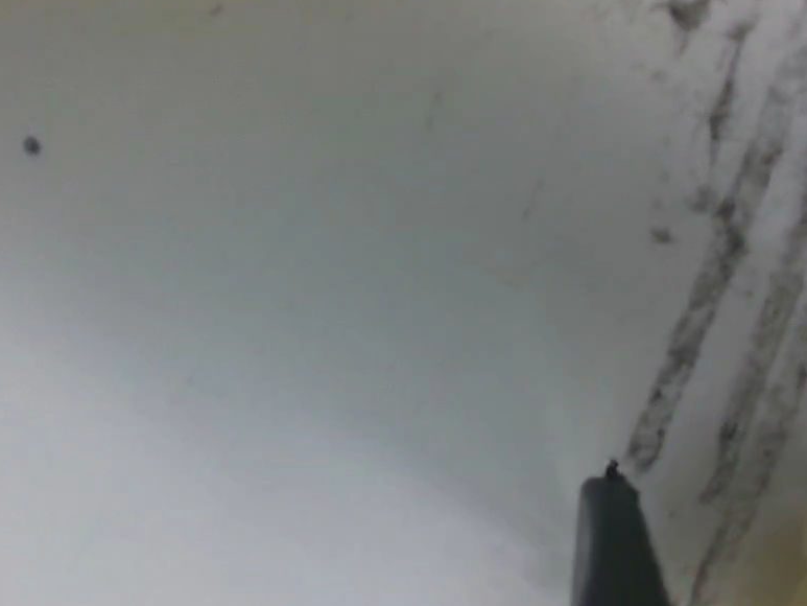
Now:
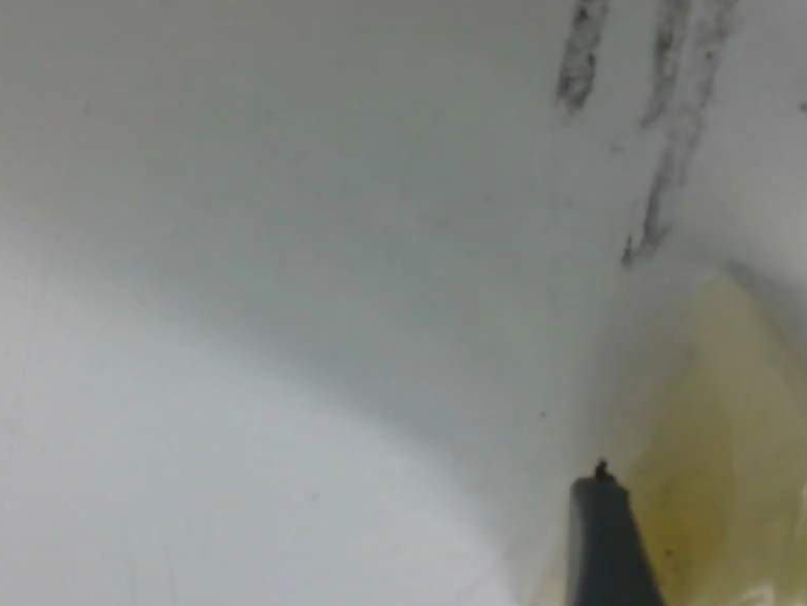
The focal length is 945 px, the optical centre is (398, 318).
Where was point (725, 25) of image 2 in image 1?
[784, 430]
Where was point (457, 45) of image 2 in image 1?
[543, 396]
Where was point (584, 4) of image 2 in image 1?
[660, 387]
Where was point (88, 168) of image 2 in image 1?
[176, 433]
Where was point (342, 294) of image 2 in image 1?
[389, 600]
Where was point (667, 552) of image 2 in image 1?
out of view
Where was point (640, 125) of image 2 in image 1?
[698, 501]
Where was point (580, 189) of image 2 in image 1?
hidden
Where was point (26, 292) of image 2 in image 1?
[80, 536]
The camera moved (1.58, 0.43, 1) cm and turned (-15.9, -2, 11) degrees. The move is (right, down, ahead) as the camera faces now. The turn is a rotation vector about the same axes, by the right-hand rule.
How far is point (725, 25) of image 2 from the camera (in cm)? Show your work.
Match in image 1: (784, 430)
Lens distortion: small
Corrected for the turn = (784, 430) rotated by (15.9, 2, -11) degrees = (819, 85)
Parallax in x = 819 - 725 = 94 px
Pixels from centre = 819 - 398 = 421 px
Depth = (focal length * move right - pixels from centre * move ahead) / parallax = (945 * 1.58 - 421 * 1) / 94 = (1493.1 - 421) / 94 = 1072.1 / 94 = 11.4 cm
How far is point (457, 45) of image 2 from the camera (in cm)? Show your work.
Match in image 1: (543, 396)
Lens distortion: small
Corrected for the turn = (543, 396) rotated by (15.9, 2, -11) degrees = (567, 99)
Parallax in x = 567 - 457 = 110 px
Pixels from centre = 567 - 398 = 169 px
Depth = (focal length * move right - pixels from centre * move ahead) / parallax = (945 * 1.58 - 169 * 1) / 110 = (1493.1 - 169) / 110 = 1324.1 / 110 = 12.0 cm
